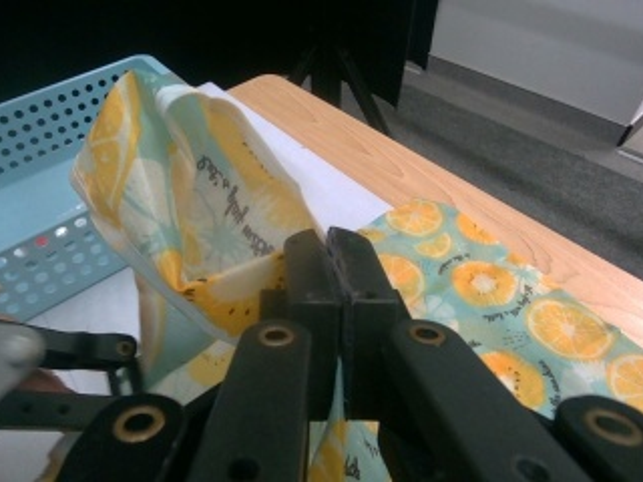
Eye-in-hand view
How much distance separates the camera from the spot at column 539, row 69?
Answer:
roughly 155.7 centimeters
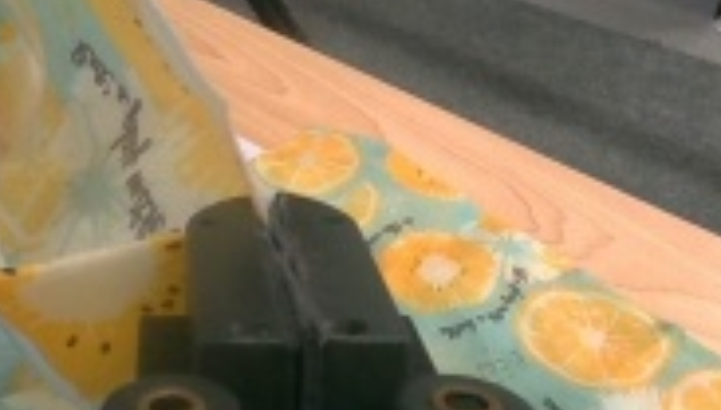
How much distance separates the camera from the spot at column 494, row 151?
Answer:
roughly 45.1 centimeters
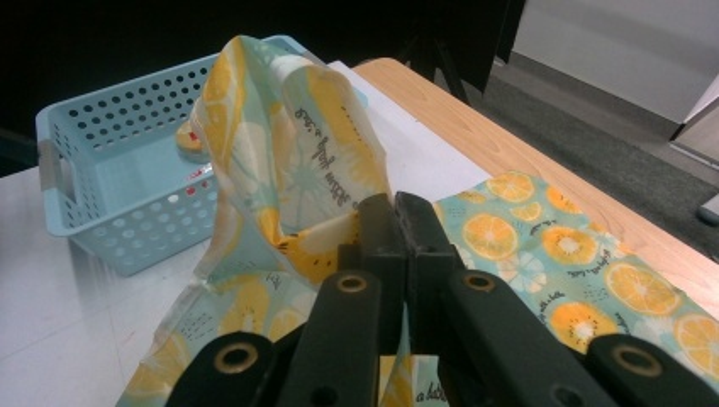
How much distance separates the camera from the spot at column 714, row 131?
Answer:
roughly 139.8 centimeters
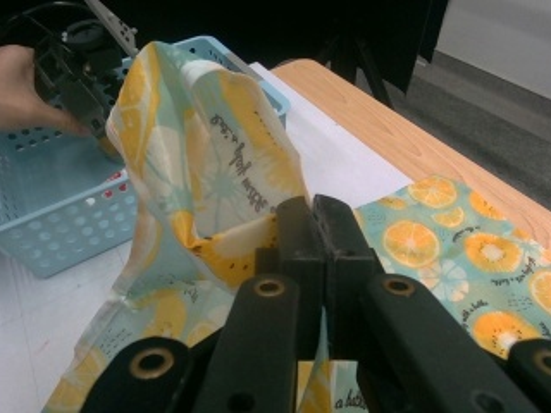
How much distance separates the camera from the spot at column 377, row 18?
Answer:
roughly 129.6 centimeters
